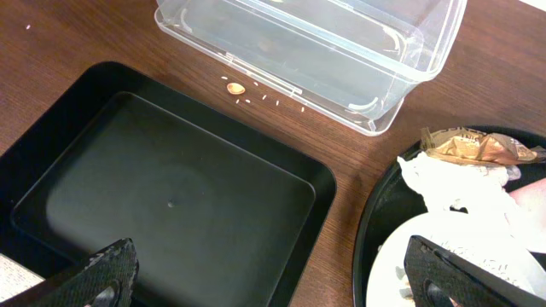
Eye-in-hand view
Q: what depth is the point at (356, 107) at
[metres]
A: 0.324 meters
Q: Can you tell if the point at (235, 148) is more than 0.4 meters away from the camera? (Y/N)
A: N
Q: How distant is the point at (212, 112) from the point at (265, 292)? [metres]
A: 0.177 meters
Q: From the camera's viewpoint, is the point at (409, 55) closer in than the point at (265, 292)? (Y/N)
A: N
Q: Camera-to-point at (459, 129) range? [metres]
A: 0.275 meters
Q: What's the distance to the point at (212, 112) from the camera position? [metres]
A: 0.276 meters
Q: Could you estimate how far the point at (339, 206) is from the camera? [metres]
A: 0.288 meters
